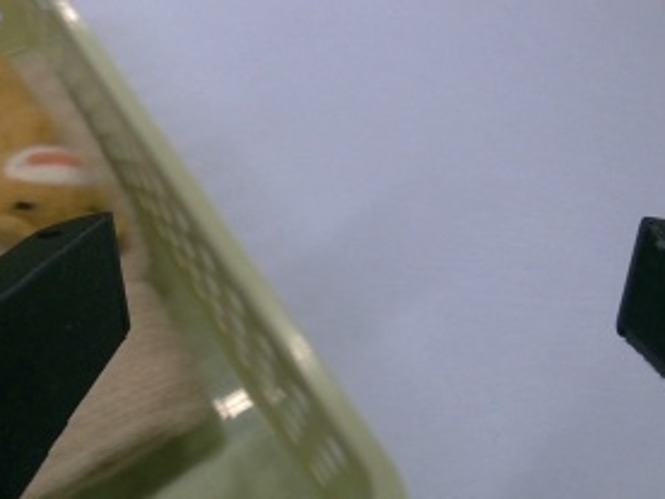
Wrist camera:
Q1. What is the distance between the camera and the spot at 562,444 in m? Just the number.
A1. 0.192

Q2. Depth of the spot at 268,230 minus depth of the spot at 63,174 in m? Just the number.
A2. 0.064

Q3. How far off is the spot at 533,227 from whoever took this picture in m? Just the number.
A3. 0.237

Q4. I'd like the distance from the camera to the spot at 302,210. I need it in m. Just the number.
A4. 0.231

Q5. More than 0.48 m between the camera and the spot at 420,406?
A5. no

